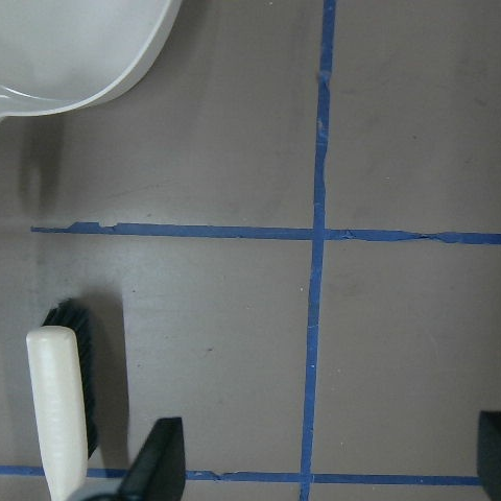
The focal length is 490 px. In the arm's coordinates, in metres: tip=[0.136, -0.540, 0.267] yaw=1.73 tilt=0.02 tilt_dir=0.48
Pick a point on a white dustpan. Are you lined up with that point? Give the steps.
White dustpan: pixel (30, 56)
Going straight down, the gripper lands at: (303, 276)
Gap right in the image ≈ -0.217 m
Gap up in the image ≈ 0.190 m
Image right, in the arm's axes = (cos(yaw), sin(yaw)) = (cos(1.73), sin(1.73)) = (-0.159, 0.987)
Image up, in the arm's axes = (-sin(yaw), cos(yaw)) = (-0.987, -0.159)
Move = gap right × image right + gap up × image up = -0.217 × (-0.159, 0.987) + 0.190 × (-0.987, -0.159) = (-0.153, -0.244) m
Target = tip + move = (0.136, -0.540) + (-0.153, -0.244) = (-0.017, -0.784) m
Distance to move = √((-0.153)² + (-0.244)²) = 0.288 m
Lined up (within 0.02 m)? 0.288 ≥ 0.02, so no
